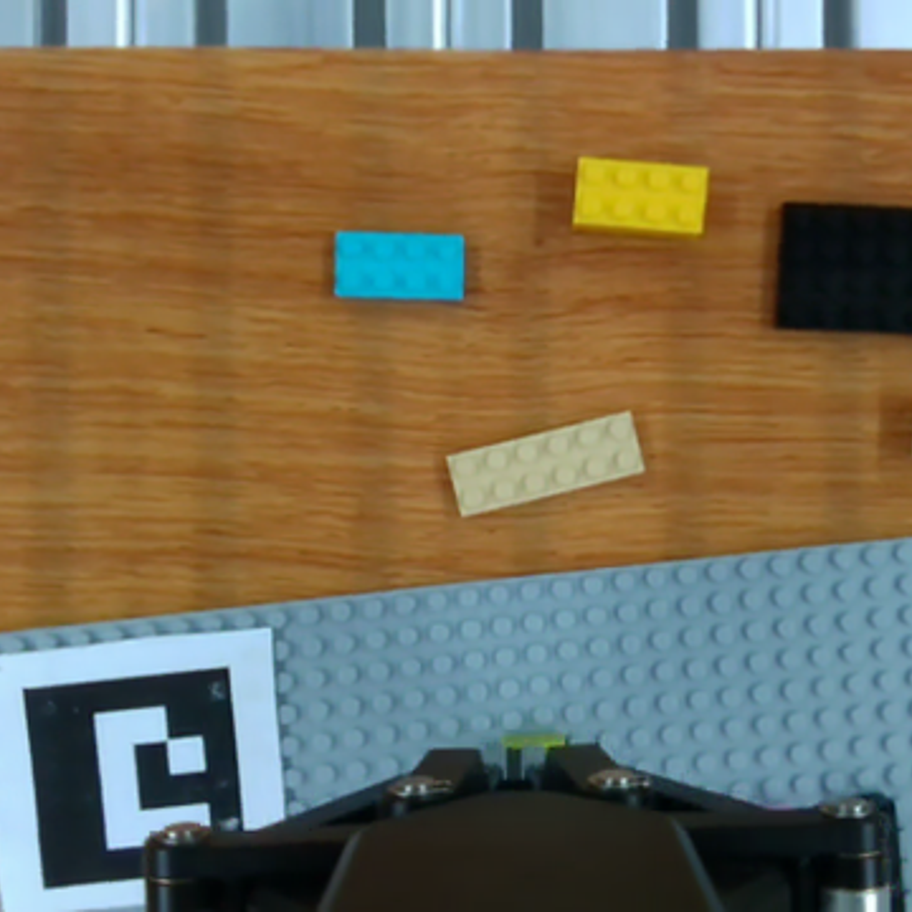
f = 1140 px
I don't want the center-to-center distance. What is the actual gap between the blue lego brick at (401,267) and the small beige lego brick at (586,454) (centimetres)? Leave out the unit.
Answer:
3.7
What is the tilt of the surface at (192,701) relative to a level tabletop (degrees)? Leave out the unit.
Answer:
1
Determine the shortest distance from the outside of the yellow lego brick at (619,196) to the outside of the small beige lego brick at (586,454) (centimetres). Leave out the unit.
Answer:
4.4
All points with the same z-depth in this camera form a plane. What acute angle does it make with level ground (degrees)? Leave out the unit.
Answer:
2
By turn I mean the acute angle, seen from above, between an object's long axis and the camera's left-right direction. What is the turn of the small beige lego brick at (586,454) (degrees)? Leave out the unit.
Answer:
14
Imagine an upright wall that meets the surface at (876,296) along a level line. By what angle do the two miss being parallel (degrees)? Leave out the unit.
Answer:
88
